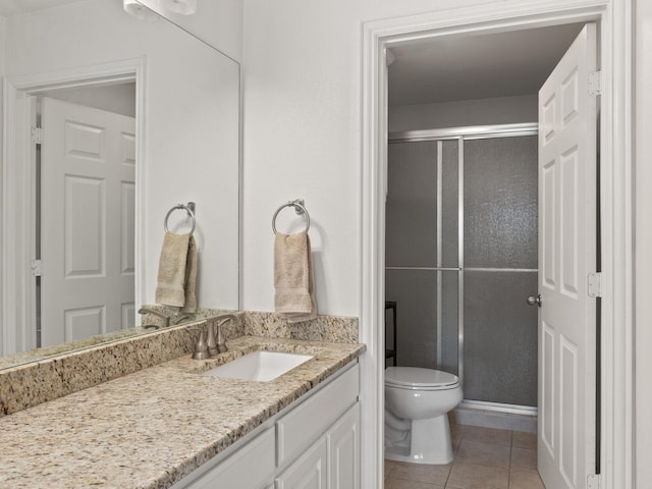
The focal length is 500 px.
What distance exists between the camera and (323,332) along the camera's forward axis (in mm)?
2006

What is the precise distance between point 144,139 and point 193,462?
1.06 meters

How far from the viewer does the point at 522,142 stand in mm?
3398

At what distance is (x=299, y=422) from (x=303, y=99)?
1.27 metres

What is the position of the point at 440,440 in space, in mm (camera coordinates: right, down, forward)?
(646, 1106, 2836)

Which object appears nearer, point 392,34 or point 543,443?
point 392,34

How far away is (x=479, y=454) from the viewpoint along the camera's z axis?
2.93 m

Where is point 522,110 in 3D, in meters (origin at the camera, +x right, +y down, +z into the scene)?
(1.57, -1.07, 4.02)

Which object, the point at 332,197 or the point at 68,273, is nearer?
the point at 68,273

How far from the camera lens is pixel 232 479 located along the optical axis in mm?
1087

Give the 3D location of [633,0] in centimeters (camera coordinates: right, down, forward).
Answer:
(102, -81, 167)

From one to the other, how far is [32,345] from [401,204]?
9.08 feet

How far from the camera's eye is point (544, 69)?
11.0 feet

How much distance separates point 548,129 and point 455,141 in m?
1.11

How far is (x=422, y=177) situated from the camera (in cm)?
360

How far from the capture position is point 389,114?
444 cm

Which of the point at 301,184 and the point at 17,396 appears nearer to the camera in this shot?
the point at 17,396

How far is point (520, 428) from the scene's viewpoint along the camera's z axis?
3.33 metres

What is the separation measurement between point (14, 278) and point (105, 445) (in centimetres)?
53

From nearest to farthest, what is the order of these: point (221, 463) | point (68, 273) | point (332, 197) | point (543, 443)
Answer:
point (221, 463) < point (68, 273) < point (332, 197) < point (543, 443)

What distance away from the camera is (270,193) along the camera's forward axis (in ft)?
6.91

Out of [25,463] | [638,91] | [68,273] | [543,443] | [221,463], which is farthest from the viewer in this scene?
[543,443]

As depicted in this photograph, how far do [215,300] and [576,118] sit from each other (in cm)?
161
